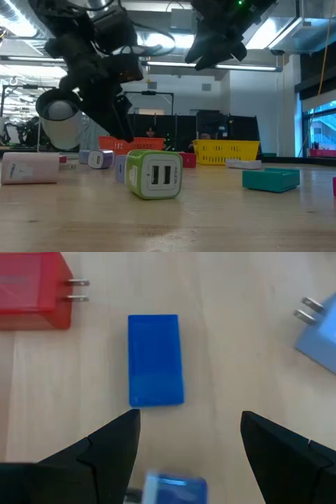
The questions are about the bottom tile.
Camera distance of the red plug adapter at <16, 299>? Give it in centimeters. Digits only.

14.3

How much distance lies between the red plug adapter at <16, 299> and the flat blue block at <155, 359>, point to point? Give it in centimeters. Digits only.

9.6

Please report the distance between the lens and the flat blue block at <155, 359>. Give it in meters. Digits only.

0.146

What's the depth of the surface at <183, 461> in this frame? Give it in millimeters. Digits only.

148

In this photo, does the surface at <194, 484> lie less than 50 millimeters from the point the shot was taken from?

No

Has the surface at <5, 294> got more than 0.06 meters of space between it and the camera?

Yes

